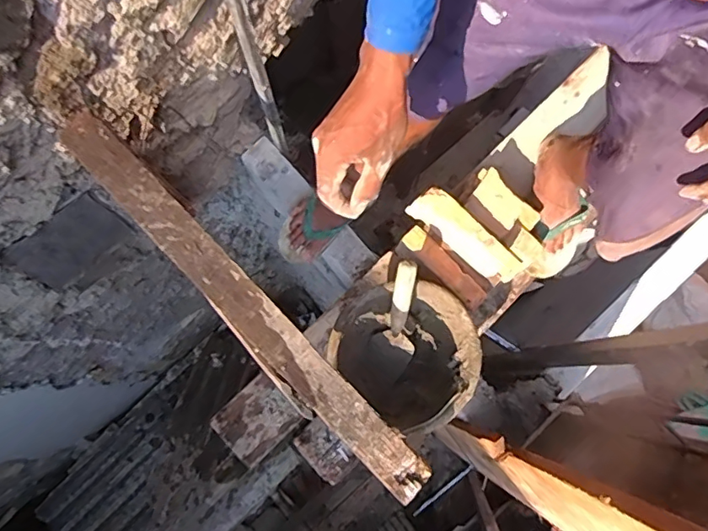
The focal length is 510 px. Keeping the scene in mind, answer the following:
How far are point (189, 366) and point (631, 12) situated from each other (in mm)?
2128

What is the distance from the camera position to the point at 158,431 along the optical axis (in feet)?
7.076

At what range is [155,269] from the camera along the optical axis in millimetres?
1326

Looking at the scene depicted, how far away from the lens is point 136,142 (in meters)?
0.871

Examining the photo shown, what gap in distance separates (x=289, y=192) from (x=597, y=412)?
0.751 meters

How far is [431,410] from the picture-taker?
2.642 ft

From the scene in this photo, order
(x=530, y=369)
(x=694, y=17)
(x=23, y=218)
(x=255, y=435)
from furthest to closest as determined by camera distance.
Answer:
(x=530, y=369), (x=255, y=435), (x=23, y=218), (x=694, y=17)

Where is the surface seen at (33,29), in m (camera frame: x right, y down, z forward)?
(-0.368, -0.270, 0.586)

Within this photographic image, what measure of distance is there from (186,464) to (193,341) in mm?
513

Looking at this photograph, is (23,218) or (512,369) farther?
(512,369)

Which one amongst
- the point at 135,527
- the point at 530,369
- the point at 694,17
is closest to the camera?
the point at 694,17

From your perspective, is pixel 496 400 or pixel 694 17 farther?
pixel 496 400

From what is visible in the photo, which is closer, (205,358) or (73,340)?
(73,340)

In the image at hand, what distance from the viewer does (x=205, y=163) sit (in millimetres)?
1082

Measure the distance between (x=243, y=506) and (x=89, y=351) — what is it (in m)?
1.122

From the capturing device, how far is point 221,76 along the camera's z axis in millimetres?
888

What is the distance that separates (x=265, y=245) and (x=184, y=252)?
115.6 cm

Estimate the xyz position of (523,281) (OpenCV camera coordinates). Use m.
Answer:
(0.342, 0.031, 1.030)

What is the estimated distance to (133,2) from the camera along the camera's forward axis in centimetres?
64.9

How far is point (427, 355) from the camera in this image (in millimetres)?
942

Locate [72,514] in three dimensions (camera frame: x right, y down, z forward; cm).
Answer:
(-113.6, 100.7, 206.8)

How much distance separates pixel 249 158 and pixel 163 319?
0.810m

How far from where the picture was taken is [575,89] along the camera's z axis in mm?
1108
